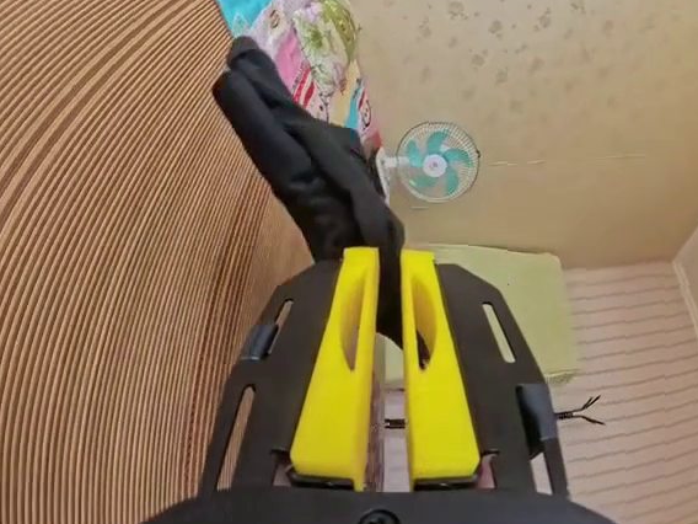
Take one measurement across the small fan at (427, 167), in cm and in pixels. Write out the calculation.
Actual size ~ 35.2 cm
Opposite edges: (427, 123), (427, 201)
Size in pixels = 201 - 123 = 78 px
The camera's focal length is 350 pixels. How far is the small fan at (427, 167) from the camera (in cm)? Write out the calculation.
Depth = focal length * actual size / size in pixels = 350 * 35.2 / 78 = 157.9 cm
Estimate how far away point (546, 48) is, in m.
1.274
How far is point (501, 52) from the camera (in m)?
1.311
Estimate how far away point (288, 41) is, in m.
0.791
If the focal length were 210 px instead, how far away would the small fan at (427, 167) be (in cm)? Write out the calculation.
Depth = focal length * actual size / size in pixels = 210 * 35.2 / 78 = 94.8 cm
